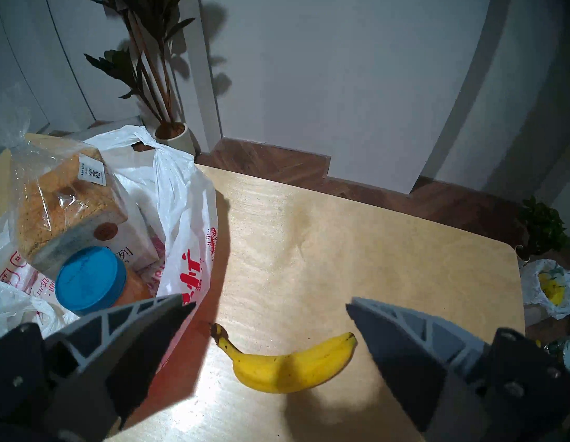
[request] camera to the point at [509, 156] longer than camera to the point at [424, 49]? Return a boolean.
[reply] True
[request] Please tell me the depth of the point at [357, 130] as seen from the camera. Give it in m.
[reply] 1.29
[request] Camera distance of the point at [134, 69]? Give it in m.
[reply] 1.17
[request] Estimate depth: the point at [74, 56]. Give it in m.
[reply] 1.51
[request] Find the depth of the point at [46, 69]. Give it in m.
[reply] 1.43
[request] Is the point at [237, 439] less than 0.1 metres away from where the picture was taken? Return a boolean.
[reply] False
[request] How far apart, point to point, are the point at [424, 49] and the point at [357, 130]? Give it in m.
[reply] 0.47
